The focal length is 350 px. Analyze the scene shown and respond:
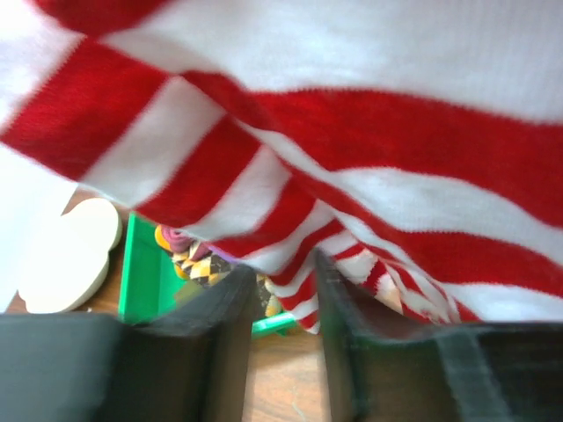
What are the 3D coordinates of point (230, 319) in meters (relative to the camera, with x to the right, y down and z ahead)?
(-0.013, 0.023, 0.078)

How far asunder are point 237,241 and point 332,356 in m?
0.050

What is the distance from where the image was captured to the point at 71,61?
0.245 ft

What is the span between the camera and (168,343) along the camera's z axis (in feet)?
0.140

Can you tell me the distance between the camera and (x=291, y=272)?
0.138 m

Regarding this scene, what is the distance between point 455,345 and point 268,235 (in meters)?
0.088

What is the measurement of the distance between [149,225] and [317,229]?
467mm

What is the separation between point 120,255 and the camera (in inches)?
22.66

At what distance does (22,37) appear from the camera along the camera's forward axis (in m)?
0.071

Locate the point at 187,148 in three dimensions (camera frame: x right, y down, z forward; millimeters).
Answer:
(-28, -19, 95)

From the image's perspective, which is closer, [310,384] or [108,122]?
[108,122]

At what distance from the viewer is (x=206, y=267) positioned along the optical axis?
0.409 metres

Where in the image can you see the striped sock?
(352, 115)

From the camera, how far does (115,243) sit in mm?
559

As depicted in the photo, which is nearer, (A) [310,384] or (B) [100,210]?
(A) [310,384]

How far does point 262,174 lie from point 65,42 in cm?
5.8

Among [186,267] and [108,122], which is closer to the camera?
[108,122]

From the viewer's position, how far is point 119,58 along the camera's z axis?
0.078 meters
